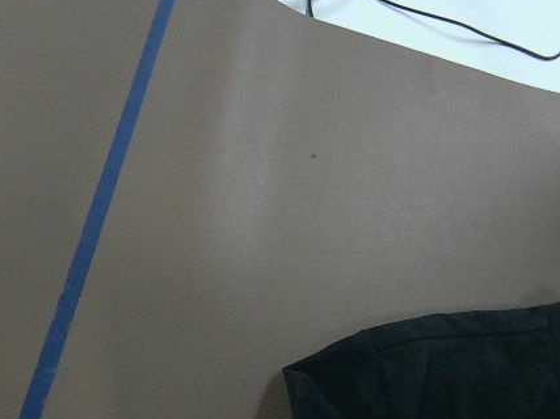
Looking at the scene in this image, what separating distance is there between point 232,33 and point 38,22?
128 millimetres

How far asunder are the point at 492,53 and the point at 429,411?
1.406 feet

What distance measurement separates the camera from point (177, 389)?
0.318m

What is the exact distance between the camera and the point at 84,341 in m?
0.315

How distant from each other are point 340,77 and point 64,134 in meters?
0.193

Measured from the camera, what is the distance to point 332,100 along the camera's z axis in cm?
42.6

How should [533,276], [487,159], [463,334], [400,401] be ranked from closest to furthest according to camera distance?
1. [400,401]
2. [463,334]
3. [533,276]
4. [487,159]

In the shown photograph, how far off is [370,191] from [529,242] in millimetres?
115

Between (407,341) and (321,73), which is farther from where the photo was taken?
(321,73)

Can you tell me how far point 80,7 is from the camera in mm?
402

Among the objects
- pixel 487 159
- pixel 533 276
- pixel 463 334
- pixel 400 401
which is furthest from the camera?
pixel 487 159

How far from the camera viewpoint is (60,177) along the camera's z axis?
1.144ft

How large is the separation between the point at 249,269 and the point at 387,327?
0.288 feet

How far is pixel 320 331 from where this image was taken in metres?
0.355

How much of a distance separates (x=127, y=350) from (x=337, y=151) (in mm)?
188

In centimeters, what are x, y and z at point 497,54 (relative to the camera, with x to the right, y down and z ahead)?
(22.5, -16.1, 64.8)

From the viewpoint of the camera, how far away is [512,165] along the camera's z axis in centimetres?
44.5

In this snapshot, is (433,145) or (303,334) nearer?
(303,334)

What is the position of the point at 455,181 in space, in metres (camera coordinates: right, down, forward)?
(0.120, -0.019, 0.425)

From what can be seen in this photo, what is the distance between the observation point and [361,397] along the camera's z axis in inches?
13.34

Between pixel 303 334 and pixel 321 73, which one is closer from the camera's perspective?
pixel 303 334

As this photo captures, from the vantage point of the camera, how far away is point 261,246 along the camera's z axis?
36.5 cm

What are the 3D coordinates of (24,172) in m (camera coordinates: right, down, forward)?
(-0.147, -0.022, 0.344)
